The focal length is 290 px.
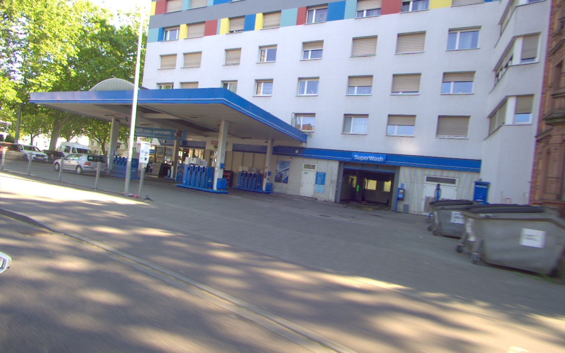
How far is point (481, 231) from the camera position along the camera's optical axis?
6801 mm

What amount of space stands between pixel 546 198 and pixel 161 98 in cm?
1691

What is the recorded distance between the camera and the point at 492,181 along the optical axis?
15454mm

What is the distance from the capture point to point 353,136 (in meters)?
21.6

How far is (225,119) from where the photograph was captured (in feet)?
57.5

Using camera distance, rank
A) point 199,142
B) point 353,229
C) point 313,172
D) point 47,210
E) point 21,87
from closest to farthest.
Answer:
point 47,210, point 353,229, point 313,172, point 199,142, point 21,87

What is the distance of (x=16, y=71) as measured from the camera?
123 feet

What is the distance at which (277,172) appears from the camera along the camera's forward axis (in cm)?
2425

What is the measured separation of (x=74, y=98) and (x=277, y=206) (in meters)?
14.1

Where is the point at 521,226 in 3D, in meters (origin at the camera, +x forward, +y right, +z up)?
(6.17, 5.05, -0.85)

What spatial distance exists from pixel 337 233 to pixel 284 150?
15846mm

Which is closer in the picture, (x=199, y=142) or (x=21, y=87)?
(x=199, y=142)

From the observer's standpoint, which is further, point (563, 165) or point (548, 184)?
point (548, 184)

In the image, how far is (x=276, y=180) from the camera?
24.3 meters

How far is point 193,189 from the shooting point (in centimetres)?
1814

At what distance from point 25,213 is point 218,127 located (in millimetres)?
14808

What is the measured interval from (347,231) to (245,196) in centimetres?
1038

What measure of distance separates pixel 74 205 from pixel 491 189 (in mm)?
18382

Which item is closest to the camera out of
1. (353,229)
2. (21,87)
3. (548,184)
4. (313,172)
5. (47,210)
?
(47,210)

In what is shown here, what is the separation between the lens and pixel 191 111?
16.2 meters

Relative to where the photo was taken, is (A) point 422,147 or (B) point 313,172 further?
(B) point 313,172

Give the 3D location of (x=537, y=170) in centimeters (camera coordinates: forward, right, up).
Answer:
(1330, 1160, 60)

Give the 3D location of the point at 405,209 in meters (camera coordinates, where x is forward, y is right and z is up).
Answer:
(20.05, 8.40, -1.68)
